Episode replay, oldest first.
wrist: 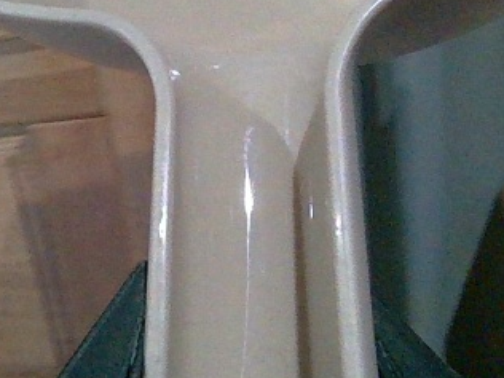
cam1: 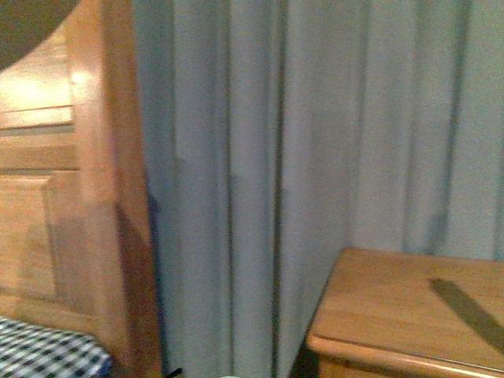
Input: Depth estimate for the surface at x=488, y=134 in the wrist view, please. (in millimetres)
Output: 832
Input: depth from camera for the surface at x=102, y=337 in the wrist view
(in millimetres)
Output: 80
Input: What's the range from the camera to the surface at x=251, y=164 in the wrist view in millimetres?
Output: 99
